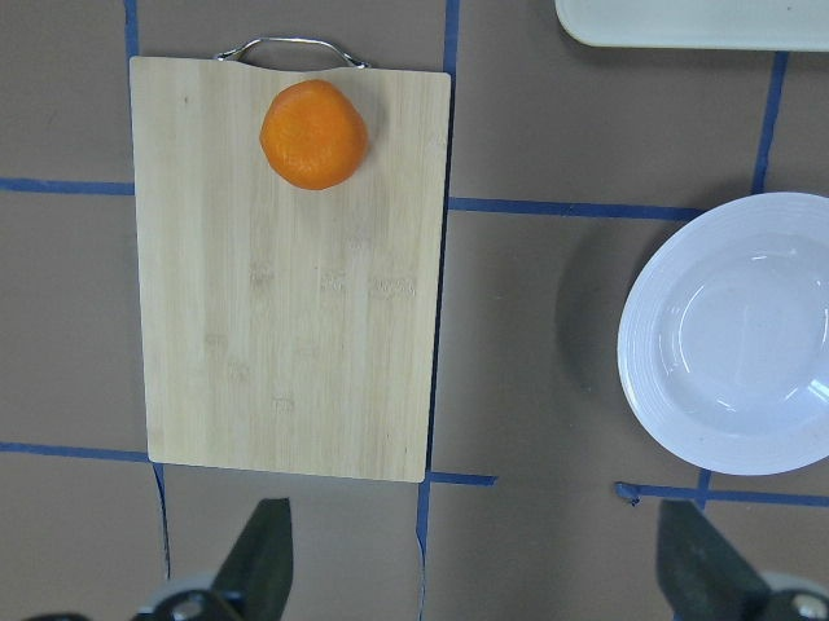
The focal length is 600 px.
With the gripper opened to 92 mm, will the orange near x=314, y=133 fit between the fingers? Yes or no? Yes.
